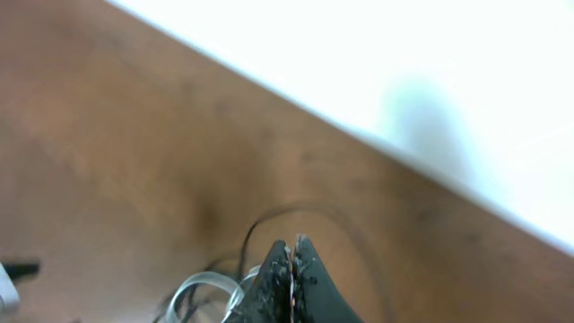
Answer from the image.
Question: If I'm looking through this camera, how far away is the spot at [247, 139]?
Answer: 0.58 metres

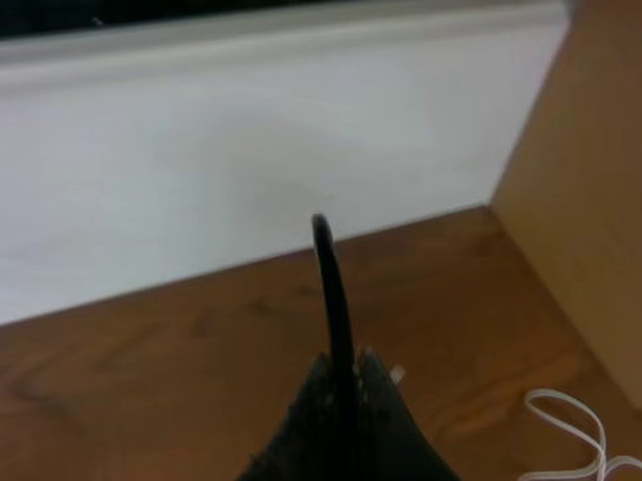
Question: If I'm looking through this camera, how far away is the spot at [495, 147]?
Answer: 0.69 metres

